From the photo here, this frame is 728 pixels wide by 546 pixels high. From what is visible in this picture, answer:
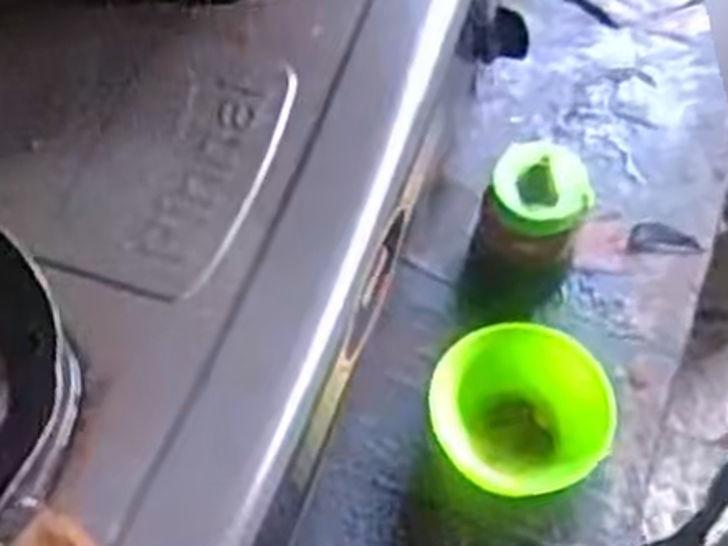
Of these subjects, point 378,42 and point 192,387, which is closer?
point 192,387

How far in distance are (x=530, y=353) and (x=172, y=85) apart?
0.280 m

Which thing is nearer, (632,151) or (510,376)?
(510,376)

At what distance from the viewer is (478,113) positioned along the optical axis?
0.916 metres

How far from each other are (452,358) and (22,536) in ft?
1.139

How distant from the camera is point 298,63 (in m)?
0.742

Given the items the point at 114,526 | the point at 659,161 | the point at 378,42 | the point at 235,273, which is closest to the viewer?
the point at 114,526

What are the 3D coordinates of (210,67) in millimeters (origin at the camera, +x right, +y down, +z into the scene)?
(-91, -122, 734)

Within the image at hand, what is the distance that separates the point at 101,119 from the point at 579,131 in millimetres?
384

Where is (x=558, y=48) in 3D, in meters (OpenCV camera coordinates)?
(0.148, -0.171, 0.955)

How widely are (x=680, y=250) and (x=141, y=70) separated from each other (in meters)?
0.399

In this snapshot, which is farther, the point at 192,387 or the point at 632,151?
the point at 632,151

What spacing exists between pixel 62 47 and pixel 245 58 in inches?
4.26

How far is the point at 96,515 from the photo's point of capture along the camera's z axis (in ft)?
2.013

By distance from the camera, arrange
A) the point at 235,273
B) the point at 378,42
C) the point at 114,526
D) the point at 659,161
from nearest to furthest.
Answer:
the point at 114,526 < the point at 235,273 < the point at 378,42 < the point at 659,161

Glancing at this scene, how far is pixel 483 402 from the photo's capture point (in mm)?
784

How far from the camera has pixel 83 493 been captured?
0.615m

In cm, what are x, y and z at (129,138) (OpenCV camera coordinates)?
(-13.5, -7.7, 70.4)

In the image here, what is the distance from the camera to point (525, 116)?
3.041 ft

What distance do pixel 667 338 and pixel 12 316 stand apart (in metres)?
0.446

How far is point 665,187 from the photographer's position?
91.1cm

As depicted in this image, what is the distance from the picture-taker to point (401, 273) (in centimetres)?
84.4

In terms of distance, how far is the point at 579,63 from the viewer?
3.127ft
